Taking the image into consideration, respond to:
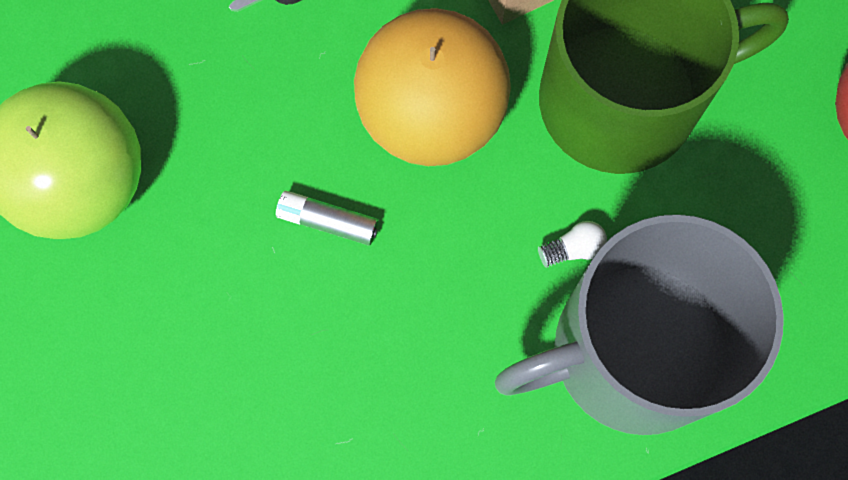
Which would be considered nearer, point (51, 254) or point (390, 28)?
point (390, 28)

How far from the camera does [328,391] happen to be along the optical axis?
55.0cm

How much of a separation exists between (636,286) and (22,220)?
29.7 centimetres

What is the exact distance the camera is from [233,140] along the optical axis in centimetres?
58.3

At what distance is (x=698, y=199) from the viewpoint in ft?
1.884

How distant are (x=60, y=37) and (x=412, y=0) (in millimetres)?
189

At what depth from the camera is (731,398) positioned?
45.8 centimetres

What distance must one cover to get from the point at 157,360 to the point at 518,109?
8.84 inches

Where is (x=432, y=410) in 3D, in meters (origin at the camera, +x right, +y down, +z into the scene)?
(0.004, 0.083, 0.548)

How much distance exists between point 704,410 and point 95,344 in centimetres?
29.6

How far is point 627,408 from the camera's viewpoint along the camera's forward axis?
477mm

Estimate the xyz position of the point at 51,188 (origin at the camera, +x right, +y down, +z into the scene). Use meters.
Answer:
(-0.170, -0.023, 0.510)

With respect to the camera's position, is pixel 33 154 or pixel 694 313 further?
pixel 694 313

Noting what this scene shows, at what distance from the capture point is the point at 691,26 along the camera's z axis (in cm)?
55.6

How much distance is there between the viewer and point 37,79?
59.2 centimetres

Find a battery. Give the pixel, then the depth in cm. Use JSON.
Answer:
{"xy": [327, 218], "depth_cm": 55.8}

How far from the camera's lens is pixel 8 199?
0.515 m

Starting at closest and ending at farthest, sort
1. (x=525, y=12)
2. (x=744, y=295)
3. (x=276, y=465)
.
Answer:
(x=744, y=295)
(x=276, y=465)
(x=525, y=12)
